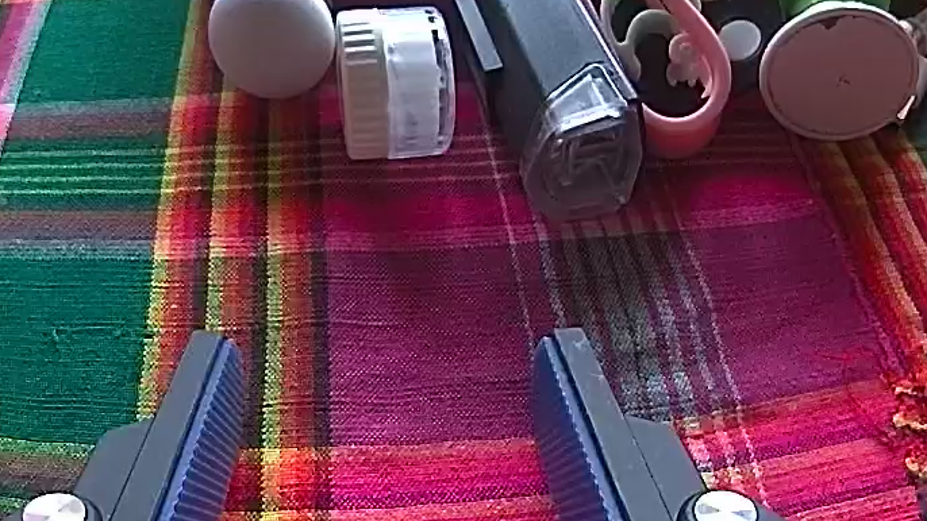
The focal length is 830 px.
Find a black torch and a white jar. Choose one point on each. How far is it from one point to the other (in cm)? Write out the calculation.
Black torch: pixel (546, 58), depth ≈ 13.9 cm
White jar: pixel (397, 81), depth ≈ 14.0 cm
Offset across the image ≈ 2.6 cm
Depth offset = 14.0 − 13.9 = 0.1 cm
Total distance = √(offset across the image² + depth offset²) = √(2.6² + 0.1²) = 2.6 cm
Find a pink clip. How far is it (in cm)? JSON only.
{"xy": [670, 51], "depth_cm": 14.7}
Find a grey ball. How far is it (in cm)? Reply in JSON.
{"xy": [269, 31], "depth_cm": 15.6}
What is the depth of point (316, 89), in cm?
17.0
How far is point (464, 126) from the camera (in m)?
0.164
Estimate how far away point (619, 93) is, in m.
0.129
